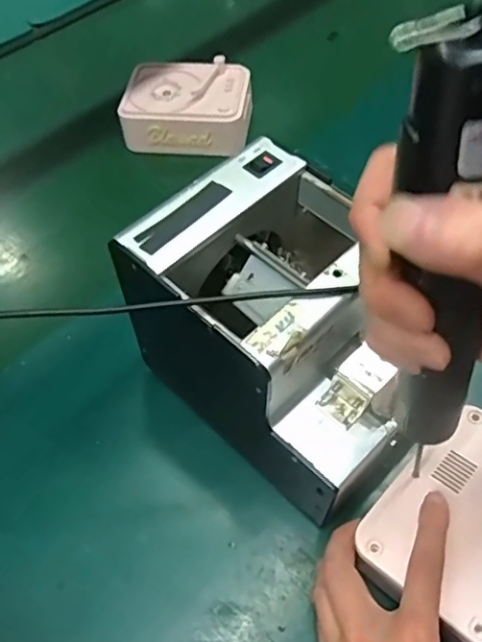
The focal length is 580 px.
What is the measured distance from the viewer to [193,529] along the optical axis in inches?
14.94

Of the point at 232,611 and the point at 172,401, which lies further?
the point at 172,401

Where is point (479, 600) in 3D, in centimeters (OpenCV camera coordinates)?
(13.0, 15.2, 29.8)

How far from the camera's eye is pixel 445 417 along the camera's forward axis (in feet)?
0.948

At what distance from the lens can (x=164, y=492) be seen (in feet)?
1.288

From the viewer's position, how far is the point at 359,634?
286 mm

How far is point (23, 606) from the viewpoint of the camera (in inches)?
13.94

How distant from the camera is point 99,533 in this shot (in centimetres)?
38.1

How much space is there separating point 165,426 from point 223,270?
0.124 metres

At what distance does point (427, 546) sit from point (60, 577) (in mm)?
231

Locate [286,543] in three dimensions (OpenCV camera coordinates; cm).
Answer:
(3.0, 14.8, 37.3)

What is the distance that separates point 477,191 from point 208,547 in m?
0.289

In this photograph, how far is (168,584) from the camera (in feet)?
1.181

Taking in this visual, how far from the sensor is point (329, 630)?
303mm

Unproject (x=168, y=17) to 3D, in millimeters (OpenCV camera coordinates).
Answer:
(-127, -534, 1070)

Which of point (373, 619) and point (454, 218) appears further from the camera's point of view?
point (373, 619)

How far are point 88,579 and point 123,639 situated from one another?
44 mm

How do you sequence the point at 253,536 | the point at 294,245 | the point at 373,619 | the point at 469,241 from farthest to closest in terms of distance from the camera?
the point at 294,245 → the point at 253,536 → the point at 373,619 → the point at 469,241

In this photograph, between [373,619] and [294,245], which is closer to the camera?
[373,619]

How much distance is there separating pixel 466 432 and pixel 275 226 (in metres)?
0.191

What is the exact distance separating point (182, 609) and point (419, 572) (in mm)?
151

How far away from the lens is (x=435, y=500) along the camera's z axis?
0.325 m

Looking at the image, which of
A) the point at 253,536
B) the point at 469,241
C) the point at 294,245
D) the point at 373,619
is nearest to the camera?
the point at 469,241
